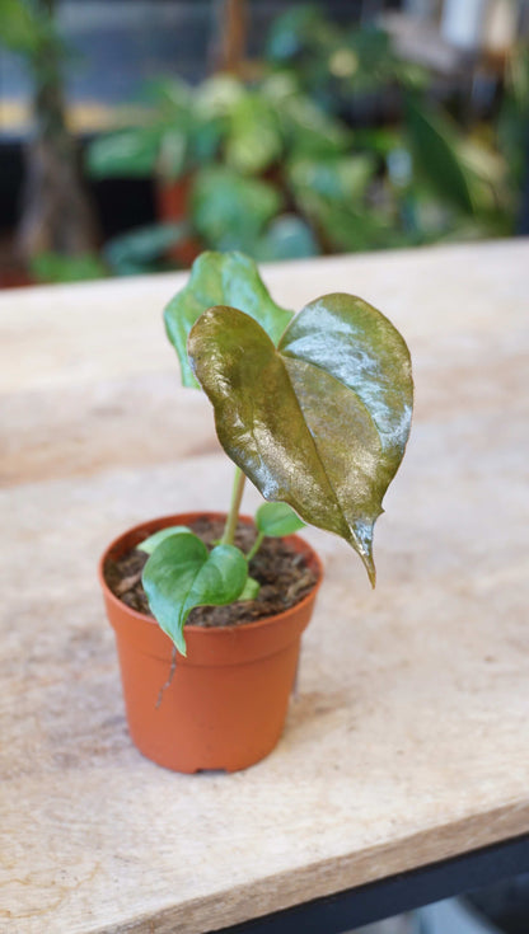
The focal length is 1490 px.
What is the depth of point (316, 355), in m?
0.435
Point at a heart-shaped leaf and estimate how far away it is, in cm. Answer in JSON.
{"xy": [313, 408], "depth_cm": 42.7}
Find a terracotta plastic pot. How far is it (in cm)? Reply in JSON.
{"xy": [209, 677], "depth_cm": 47.8}
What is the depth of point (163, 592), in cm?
44.9
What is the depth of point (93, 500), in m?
0.667
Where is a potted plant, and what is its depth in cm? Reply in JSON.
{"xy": [305, 470], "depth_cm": 41.3}
